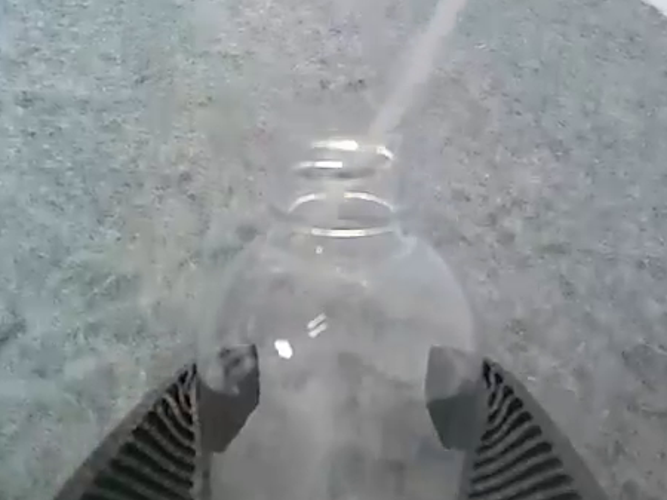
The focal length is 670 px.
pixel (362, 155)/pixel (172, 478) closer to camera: pixel (172, 478)
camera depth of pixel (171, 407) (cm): 10.6
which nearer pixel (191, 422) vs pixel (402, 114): pixel (191, 422)
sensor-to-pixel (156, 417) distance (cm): 10.3
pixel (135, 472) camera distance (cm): 9.2
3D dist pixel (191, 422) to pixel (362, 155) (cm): 16.4
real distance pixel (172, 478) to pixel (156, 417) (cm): 1.2
